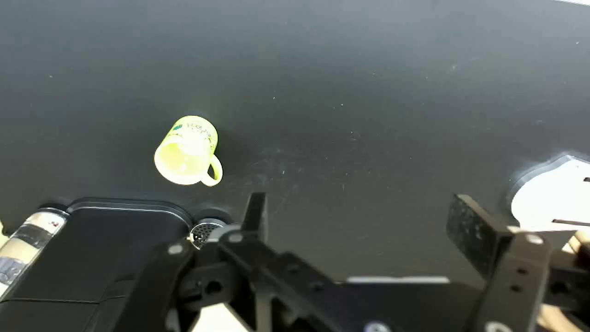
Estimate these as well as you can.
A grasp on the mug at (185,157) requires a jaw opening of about 3.6 inches.
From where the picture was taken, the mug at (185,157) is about 24.3 inches away.
